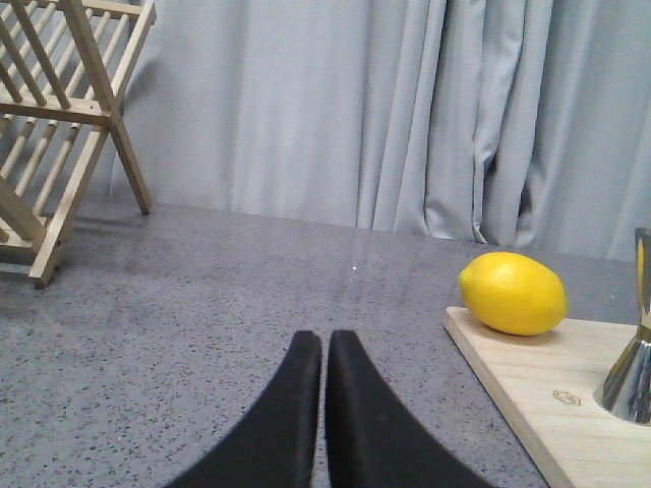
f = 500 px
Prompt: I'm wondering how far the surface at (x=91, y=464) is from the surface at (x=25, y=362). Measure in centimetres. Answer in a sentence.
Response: In the real scene, the surface at (x=25, y=362) and the surface at (x=91, y=464) are separated by 11.0 centimetres, point to point.

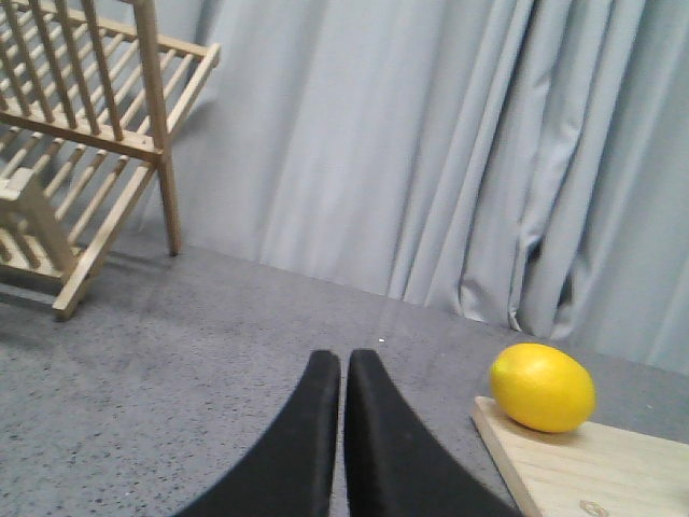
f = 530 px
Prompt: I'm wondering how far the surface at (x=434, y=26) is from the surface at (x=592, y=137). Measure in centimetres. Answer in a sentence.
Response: In the real scene, the surface at (x=592, y=137) and the surface at (x=434, y=26) are separated by 26.6 centimetres, point to point.

